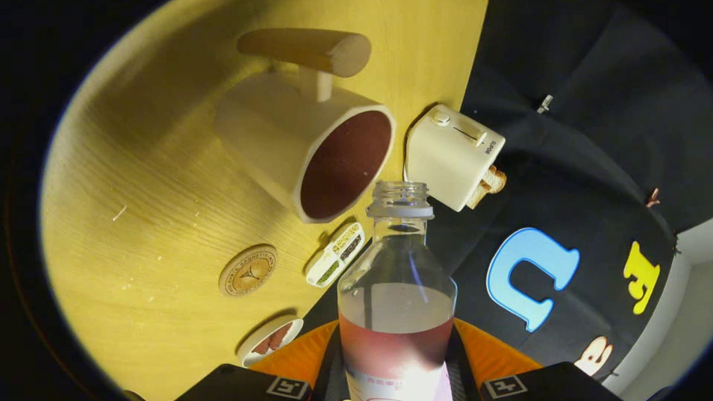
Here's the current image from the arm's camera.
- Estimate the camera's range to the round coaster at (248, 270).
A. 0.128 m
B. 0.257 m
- B
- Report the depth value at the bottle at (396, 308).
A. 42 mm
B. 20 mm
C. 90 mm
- C
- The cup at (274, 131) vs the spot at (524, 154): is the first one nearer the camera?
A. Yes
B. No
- A
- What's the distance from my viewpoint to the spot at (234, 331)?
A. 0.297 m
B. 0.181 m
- A
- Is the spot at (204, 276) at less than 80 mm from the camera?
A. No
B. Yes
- A
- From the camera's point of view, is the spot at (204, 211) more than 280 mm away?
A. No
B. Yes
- A
